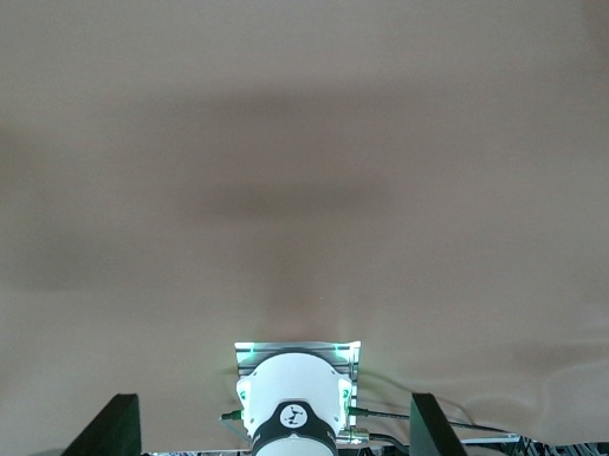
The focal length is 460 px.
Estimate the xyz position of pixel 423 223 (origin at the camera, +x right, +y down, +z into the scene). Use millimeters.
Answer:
(159, -5, 612)

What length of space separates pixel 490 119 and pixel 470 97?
1.55 inches

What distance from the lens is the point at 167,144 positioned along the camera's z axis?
1.799 feet

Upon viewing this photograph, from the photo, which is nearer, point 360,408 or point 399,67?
point 399,67

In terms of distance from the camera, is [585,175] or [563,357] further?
[563,357]

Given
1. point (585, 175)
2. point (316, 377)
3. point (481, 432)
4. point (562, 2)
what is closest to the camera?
point (562, 2)

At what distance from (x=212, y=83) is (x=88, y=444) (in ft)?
1.500

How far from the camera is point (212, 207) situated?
23.25 inches

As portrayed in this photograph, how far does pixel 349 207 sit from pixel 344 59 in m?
0.183

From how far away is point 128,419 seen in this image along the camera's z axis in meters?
0.141

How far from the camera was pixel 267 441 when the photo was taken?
606mm

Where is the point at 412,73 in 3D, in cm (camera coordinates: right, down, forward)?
(12.2, -17.4, 51.8)

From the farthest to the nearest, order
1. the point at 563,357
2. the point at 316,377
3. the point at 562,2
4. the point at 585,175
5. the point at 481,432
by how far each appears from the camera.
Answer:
the point at 481,432, the point at 563,357, the point at 316,377, the point at 585,175, the point at 562,2

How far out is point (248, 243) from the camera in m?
0.619

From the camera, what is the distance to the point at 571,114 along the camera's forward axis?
0.545m

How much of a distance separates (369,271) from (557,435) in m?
0.532

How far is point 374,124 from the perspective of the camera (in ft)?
1.787

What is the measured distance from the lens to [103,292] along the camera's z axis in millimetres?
653

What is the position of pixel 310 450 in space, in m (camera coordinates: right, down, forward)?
(0.008, 0.288, 0.587)

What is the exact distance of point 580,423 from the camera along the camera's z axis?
0.823m

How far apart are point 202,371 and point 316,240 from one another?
0.988 feet

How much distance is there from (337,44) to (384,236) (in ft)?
0.837

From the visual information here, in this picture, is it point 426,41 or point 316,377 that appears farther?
point 316,377
